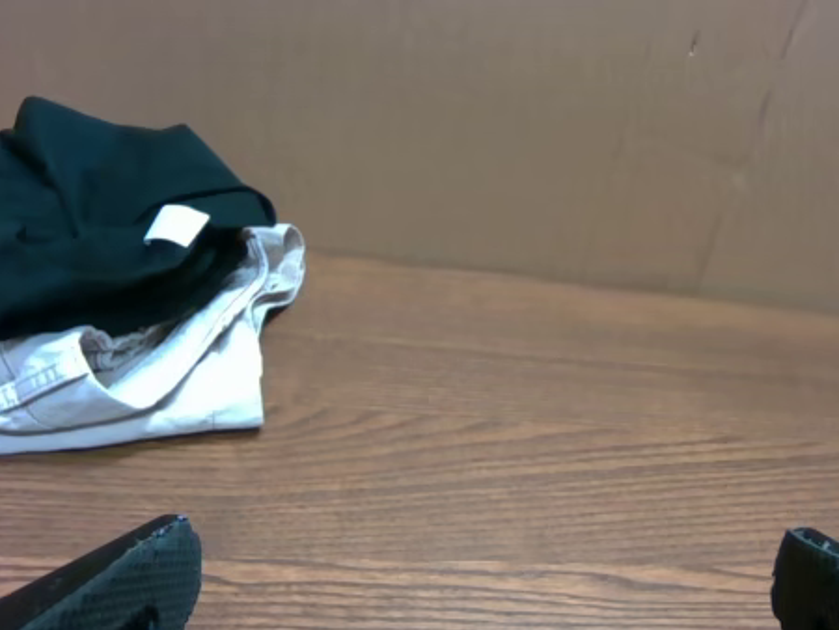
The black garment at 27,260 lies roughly 30.7 cm from the fingertips.
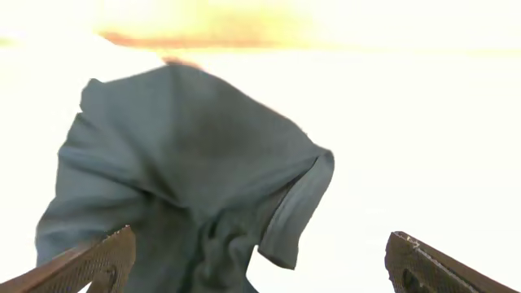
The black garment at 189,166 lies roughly 11.4 cm from the fingertips.
